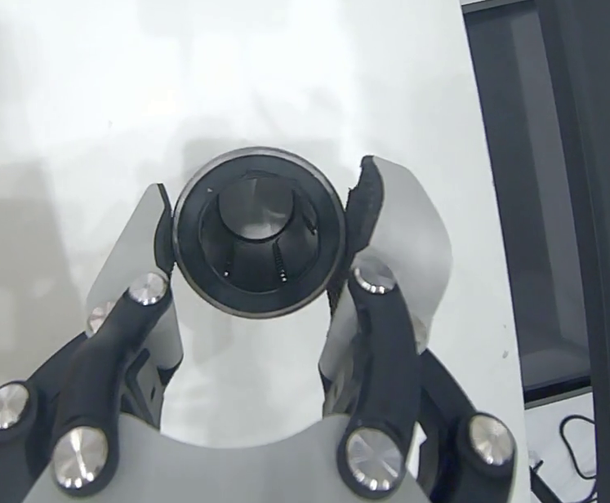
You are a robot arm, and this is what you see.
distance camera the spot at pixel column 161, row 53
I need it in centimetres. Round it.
Depth: 15 centimetres.
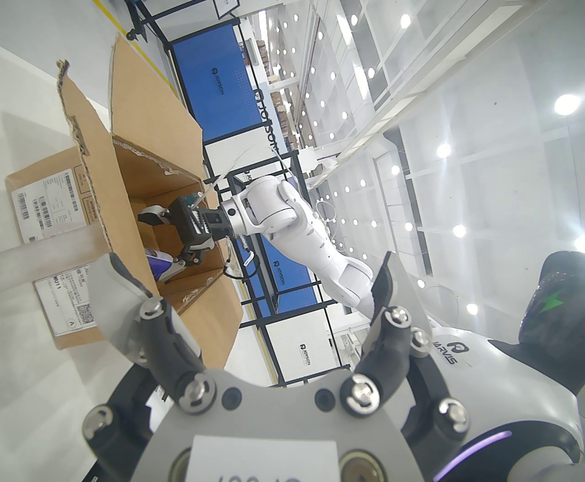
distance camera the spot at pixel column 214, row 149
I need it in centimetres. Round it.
Depth: 318 centimetres.
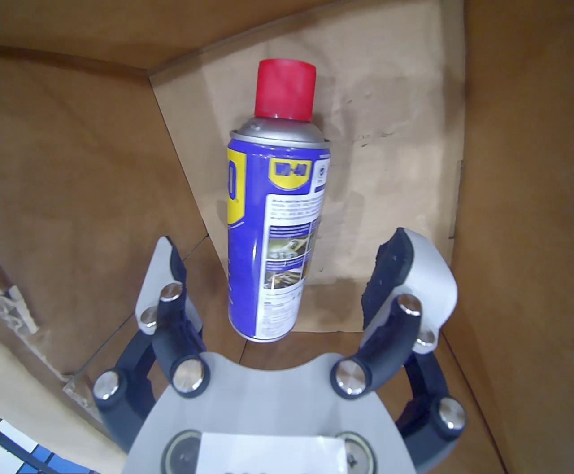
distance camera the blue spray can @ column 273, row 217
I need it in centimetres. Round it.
Depth: 13 centimetres.
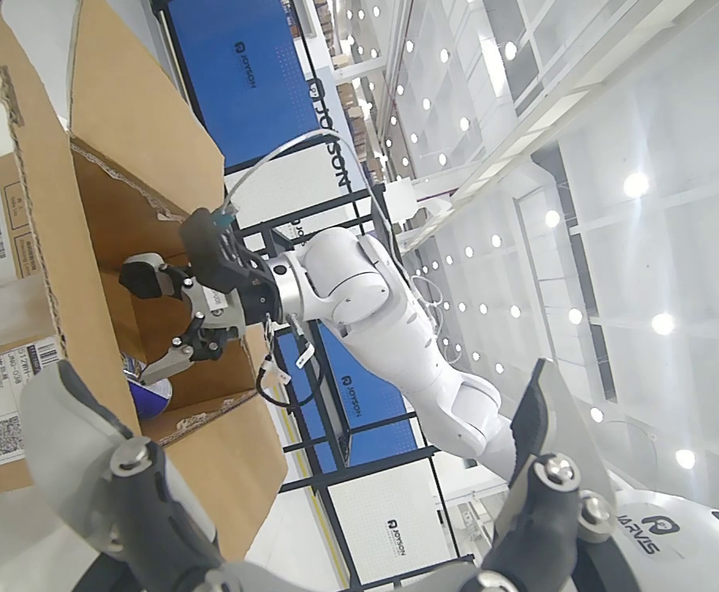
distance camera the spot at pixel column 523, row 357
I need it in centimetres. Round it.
Depth: 576 centimetres.
